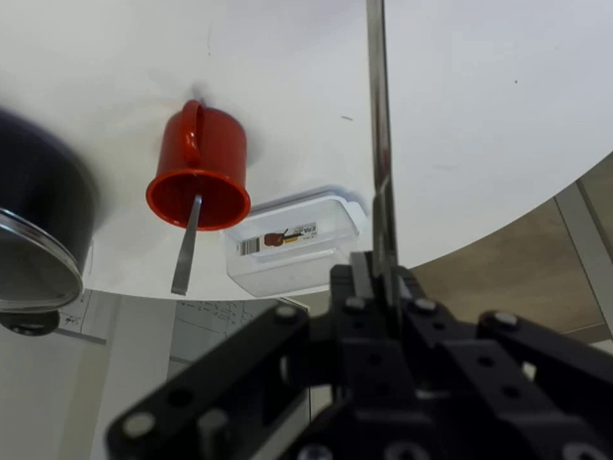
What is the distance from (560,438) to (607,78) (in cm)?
41.9

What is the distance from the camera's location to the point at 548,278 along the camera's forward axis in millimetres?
2428

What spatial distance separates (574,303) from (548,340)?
115.82 inches

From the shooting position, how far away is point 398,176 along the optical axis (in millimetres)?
503

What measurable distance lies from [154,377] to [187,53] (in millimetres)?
1105

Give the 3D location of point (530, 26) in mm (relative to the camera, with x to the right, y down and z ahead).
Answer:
(166, -152, 361)

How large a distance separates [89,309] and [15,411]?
1.068 feet

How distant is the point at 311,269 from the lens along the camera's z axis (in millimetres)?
519

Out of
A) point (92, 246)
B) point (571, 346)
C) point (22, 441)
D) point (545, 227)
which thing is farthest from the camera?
point (545, 227)

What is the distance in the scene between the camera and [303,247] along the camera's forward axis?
499 mm

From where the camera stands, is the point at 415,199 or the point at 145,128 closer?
the point at 145,128

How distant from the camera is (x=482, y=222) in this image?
1.913 feet

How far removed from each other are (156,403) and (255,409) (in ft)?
0.07

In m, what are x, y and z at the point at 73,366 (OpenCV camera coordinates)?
(-0.653, 0.382, 1.275)

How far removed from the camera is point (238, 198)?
41.5cm

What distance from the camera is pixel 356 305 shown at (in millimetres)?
130

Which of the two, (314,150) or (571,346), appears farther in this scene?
(314,150)

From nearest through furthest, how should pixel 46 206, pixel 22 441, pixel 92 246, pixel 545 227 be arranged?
pixel 46 206 < pixel 92 246 < pixel 22 441 < pixel 545 227

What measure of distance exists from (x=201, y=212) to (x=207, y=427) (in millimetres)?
369

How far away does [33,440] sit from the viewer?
3.715 ft

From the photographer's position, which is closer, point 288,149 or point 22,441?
point 288,149

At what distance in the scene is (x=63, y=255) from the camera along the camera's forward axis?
0.41 m

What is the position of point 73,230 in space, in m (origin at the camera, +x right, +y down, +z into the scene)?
(-0.225, 0.001, 0.440)
